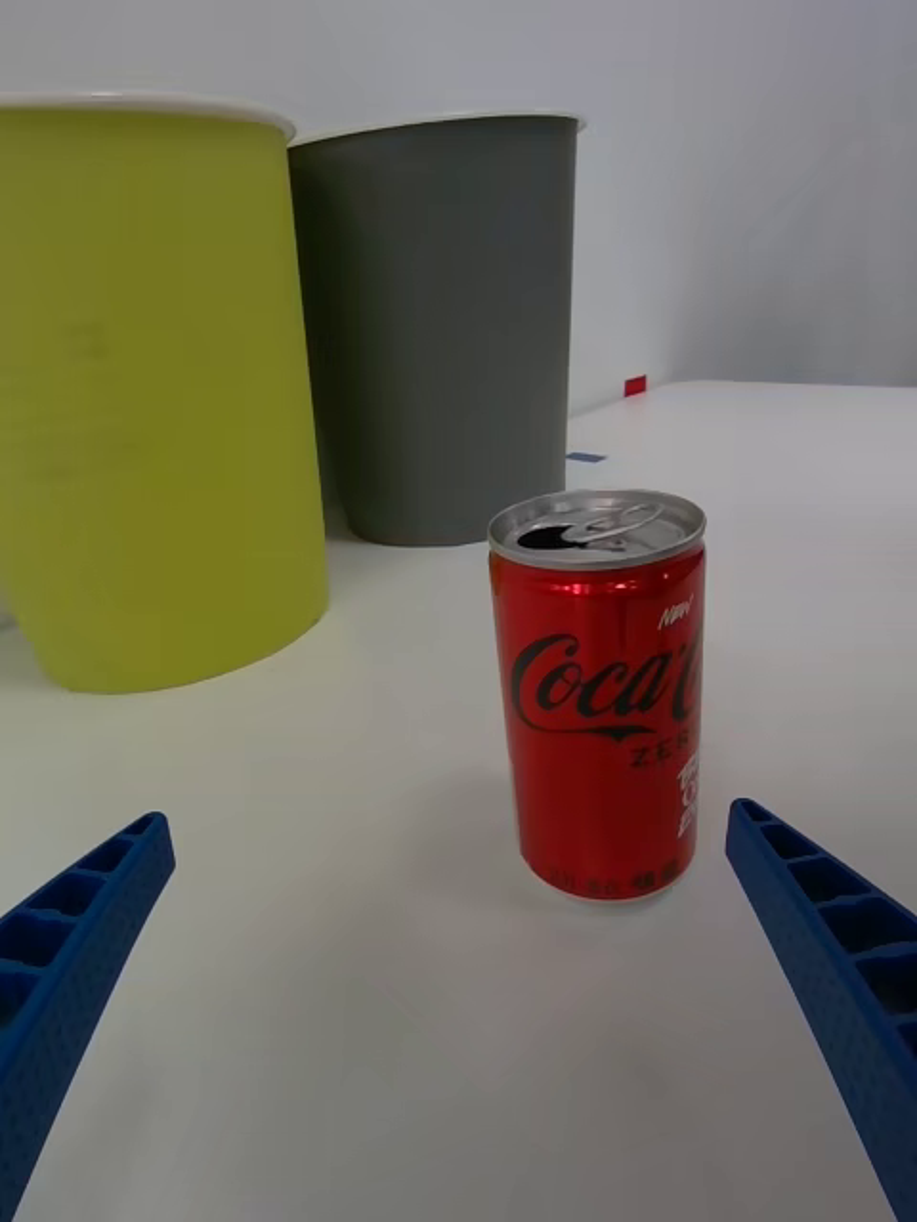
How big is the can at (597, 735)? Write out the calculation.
True size ≈ 10.9 cm
Edges: (597, 491), (597, 900)
Size in the image = 900 − 491 = 409 px
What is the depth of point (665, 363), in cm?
88.4
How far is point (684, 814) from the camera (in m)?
0.199
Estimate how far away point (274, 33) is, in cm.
48.1
